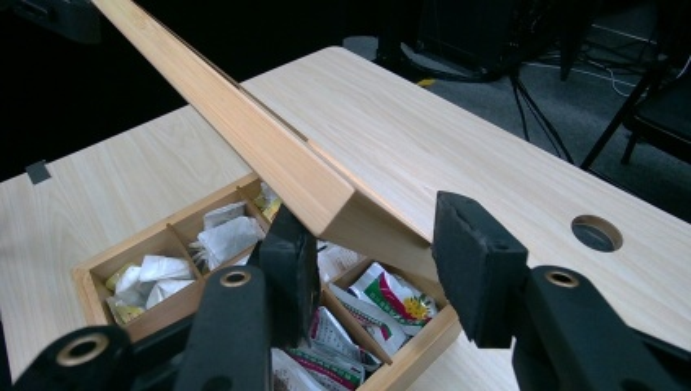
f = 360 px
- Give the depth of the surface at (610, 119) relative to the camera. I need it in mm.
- 1543 mm
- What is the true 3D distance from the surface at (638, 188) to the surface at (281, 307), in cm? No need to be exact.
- 159 cm
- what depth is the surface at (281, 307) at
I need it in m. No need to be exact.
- 0.07 m
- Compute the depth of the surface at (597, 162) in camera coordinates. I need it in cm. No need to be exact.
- 135 cm
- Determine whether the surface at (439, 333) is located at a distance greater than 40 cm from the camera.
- nope
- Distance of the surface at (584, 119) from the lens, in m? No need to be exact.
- 1.55 m
